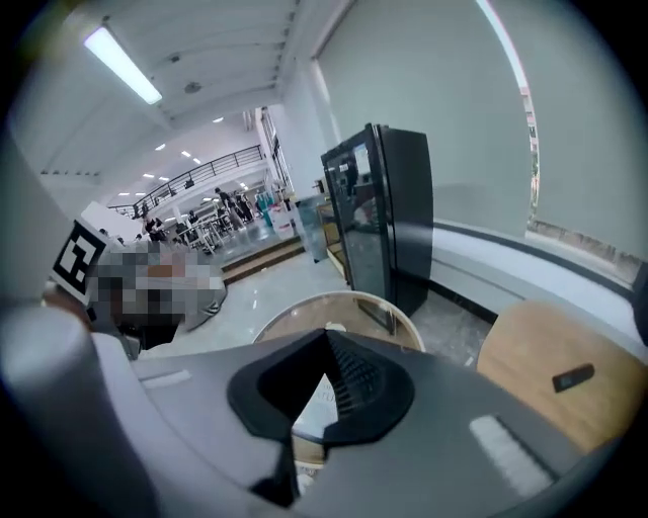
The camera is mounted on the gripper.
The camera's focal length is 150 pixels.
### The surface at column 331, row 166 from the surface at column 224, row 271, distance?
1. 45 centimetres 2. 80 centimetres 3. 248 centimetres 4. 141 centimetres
3

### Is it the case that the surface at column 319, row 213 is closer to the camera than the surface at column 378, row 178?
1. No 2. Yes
1

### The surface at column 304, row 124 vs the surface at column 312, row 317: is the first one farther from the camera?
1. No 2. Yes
2

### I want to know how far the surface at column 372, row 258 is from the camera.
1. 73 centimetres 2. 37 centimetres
1

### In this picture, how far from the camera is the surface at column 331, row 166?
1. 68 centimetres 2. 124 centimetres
1

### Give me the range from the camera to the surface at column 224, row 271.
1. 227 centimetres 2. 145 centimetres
1

